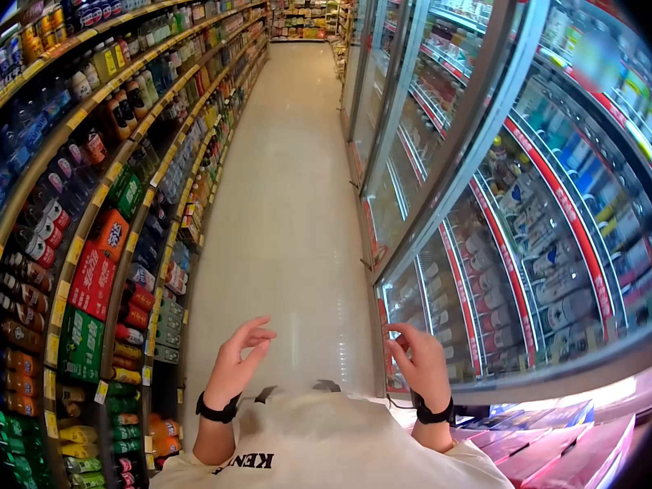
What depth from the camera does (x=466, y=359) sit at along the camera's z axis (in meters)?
0.666

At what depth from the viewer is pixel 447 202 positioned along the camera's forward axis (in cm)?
82.7

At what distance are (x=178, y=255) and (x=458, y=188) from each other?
4.744 feet

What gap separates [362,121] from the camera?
75.46 inches

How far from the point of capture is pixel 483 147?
587mm

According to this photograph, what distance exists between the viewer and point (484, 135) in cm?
55.6

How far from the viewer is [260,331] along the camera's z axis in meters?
0.353

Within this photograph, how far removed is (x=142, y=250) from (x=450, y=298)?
4.480 feet

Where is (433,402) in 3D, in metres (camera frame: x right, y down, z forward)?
(0.154, 0.223, 0.278)

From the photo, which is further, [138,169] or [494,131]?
[138,169]

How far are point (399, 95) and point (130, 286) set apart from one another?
1.555 meters

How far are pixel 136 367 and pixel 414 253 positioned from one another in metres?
1.393

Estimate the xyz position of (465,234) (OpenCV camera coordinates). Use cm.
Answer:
(50.7, -3.5, 80.5)

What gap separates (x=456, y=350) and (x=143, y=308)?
1283mm

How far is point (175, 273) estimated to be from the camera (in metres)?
1.243

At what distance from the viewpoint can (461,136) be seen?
57.1 cm

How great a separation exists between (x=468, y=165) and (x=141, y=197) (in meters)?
1.258

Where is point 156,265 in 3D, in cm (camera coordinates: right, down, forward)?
(-84.5, 11.1, 103.7)

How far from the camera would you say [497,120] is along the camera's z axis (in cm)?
50.8
